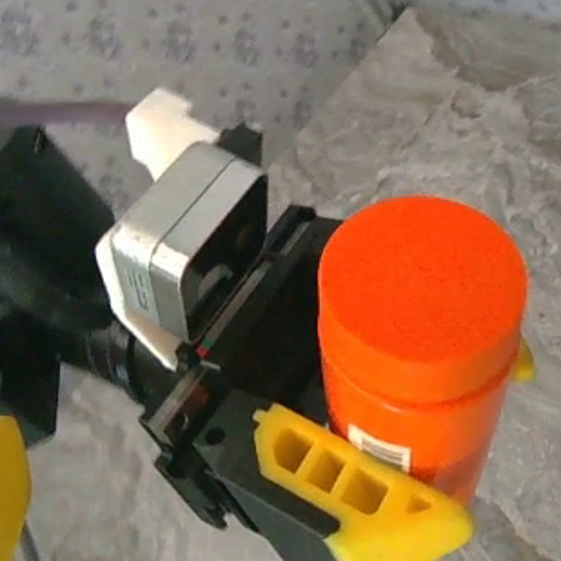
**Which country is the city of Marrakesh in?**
Morocco

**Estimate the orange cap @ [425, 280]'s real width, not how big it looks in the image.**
46 millimetres.

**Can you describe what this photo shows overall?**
A black robot gripper with yellow fingers holds a bright orange container with an orange lid. A silver camera-like device is mounted on the gripper, and part of another yellow piece shows at the left edge. Behind them are a grey, stone-patterned surface and a pale patterned area.

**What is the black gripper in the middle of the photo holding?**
An orange container with a lid

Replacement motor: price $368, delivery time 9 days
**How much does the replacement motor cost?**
$368

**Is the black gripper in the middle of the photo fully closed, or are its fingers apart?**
Its fingers are apart, with something between them.

